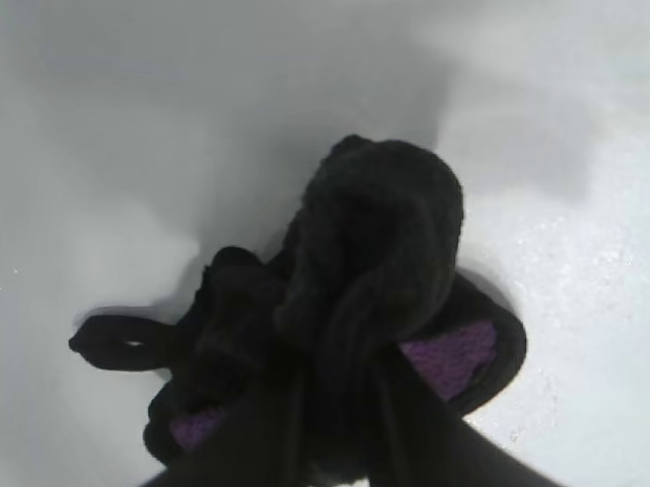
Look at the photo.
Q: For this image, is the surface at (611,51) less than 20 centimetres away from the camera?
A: Yes
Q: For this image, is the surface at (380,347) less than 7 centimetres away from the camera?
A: No
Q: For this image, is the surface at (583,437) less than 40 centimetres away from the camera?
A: Yes
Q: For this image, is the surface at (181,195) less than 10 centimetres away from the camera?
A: No
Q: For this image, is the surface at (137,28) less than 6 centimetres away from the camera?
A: No
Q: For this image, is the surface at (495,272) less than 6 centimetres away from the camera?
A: No
